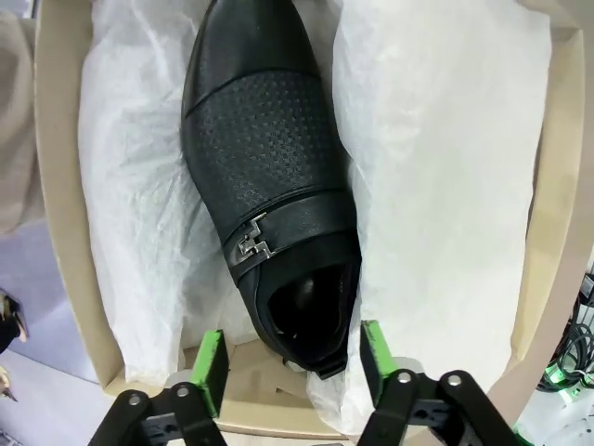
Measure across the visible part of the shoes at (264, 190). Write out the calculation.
Actual span ≈ 9.0 cm
Edge pixels: (208, 209), (345, 164)
Apparent span = √((345 − 208)² + (209 − 164)²) = 144 px
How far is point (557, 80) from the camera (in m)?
0.213
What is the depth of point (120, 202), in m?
0.218
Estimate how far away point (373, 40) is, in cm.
13.6
